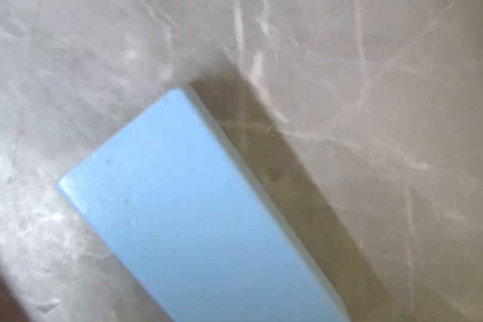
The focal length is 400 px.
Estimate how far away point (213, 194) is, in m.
0.076
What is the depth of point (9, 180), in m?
0.087
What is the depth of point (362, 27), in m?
0.087
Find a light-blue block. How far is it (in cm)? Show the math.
Position in the image: (169, 195)
Edges: (154, 298), (273, 203)
Size in the image = sqrt((273 - 154)^2 + (298 - 203)^2) = 152 px
Physical size: about 3.0 cm
Distance = focal length * physical size / size in the image = 400 * 3.0 / 152 = 7.9 cm
